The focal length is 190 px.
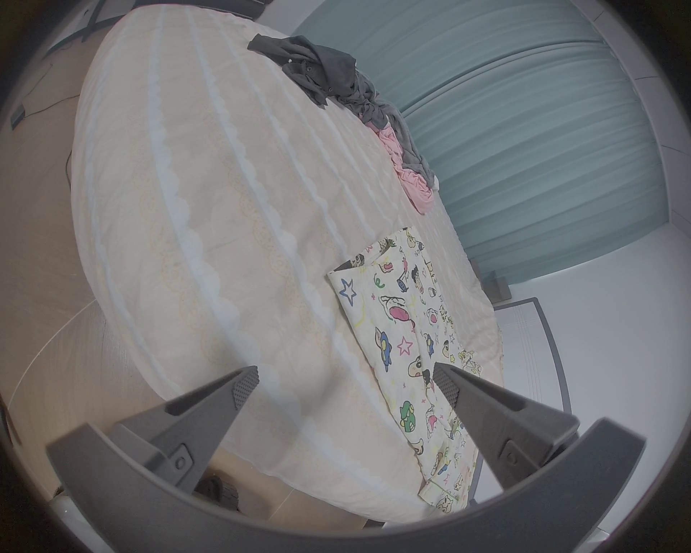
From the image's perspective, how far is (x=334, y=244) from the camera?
21.9 centimetres

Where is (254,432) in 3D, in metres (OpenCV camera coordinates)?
(-0.066, 0.114, 0.103)

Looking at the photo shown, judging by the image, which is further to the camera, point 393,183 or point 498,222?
point 498,222

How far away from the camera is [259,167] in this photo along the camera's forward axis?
167mm

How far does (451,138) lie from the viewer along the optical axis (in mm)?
1073

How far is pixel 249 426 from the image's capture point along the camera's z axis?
0.103 m

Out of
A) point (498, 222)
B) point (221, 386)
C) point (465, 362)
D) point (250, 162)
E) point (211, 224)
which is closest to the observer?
point (221, 386)

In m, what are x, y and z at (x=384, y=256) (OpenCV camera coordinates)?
(0.060, -0.030, 0.271)

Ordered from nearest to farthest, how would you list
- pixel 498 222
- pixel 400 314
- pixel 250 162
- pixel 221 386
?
1. pixel 221 386
2. pixel 250 162
3. pixel 400 314
4. pixel 498 222

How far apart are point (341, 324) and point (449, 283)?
53.5 cm

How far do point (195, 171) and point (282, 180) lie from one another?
0.090 m

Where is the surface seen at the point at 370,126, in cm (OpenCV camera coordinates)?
(8.2, -47.9, 49.3)

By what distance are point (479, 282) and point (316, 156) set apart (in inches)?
48.14

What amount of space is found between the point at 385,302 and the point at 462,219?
5.009 ft

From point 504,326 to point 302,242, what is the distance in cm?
152.6

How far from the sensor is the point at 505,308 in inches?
46.59

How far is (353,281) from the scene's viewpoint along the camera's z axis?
200 mm

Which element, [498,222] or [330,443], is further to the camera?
[498,222]

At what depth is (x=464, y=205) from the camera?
50.69 inches

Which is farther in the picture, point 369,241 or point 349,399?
point 369,241

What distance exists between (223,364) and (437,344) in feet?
1.291

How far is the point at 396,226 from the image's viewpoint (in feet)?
1.208

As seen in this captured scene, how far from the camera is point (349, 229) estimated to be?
252 millimetres
